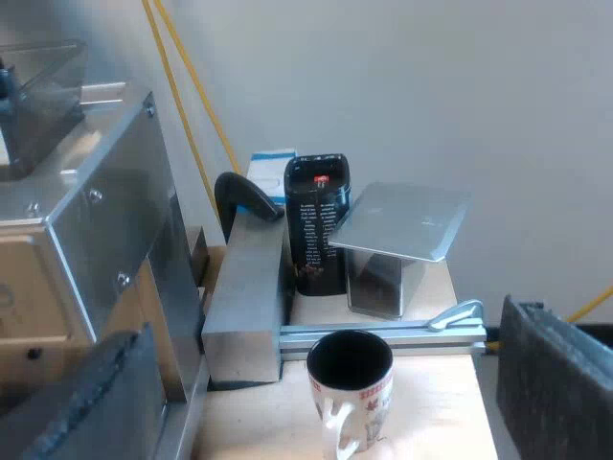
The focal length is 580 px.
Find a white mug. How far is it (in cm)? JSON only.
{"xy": [350, 393], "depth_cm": 51.2}
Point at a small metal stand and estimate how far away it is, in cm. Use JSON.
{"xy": [397, 230], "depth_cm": 66.5}
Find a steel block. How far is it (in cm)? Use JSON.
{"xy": [244, 287], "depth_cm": 68.1}
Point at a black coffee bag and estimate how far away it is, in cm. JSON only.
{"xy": [319, 225], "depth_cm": 72.0}
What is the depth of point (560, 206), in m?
1.31
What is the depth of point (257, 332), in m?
0.62
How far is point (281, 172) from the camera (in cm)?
91.6
